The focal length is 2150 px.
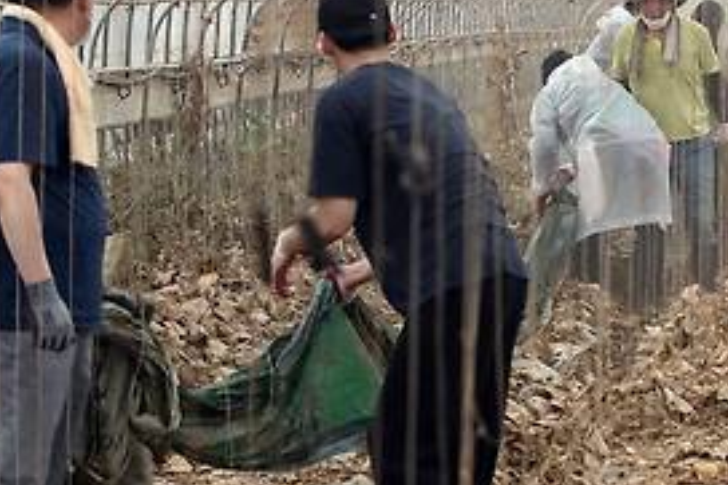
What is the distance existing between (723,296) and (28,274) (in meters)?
6.23

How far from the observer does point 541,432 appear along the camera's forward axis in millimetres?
7457

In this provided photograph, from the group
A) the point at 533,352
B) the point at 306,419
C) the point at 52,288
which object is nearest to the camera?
the point at 52,288

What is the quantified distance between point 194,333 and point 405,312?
3.59 m

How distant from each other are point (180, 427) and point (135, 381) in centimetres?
22

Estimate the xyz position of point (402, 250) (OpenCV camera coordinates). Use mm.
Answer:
(100, 21, 5546)

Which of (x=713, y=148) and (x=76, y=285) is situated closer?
(x=76, y=285)

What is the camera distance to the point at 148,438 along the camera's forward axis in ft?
18.6

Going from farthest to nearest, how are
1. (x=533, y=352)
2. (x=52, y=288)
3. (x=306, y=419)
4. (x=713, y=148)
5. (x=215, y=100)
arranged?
(x=215, y=100)
(x=713, y=148)
(x=533, y=352)
(x=306, y=419)
(x=52, y=288)

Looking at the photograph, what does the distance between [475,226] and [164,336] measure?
11.6 ft

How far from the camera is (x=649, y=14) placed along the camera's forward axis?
32.2ft

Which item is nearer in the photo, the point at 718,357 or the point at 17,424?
the point at 17,424

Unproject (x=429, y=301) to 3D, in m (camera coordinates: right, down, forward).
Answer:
(0.17, 0.15, 5.43)

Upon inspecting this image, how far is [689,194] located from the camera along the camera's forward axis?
35.4 feet

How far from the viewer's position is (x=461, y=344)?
17.9 ft

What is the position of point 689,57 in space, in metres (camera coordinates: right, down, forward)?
(1.57, -0.90, 10.33)

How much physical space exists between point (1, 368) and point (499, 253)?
4.34 feet

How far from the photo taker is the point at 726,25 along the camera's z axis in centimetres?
1552

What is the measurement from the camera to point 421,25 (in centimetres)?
1788

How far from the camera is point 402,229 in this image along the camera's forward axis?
219 inches

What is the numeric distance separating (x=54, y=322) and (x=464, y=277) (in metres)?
1.06

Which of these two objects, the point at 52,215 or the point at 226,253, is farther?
the point at 226,253

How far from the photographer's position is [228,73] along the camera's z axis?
16.2 metres
